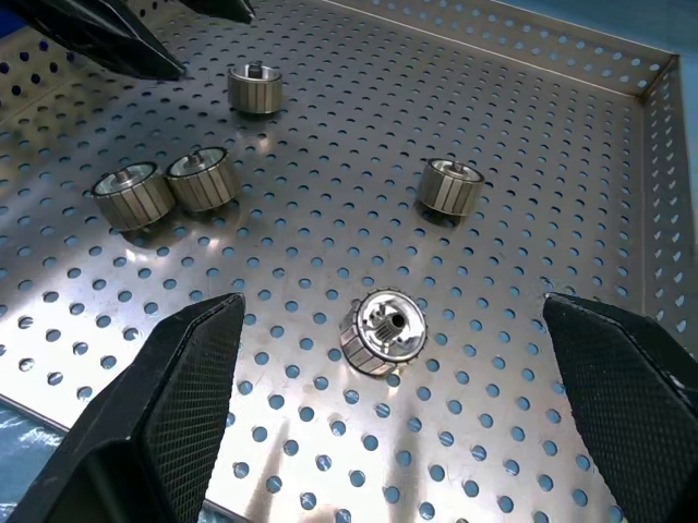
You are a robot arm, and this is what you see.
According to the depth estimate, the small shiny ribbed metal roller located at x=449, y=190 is 9.3 inches from the camera.
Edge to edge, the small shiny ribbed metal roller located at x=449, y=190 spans 1.3 inches.
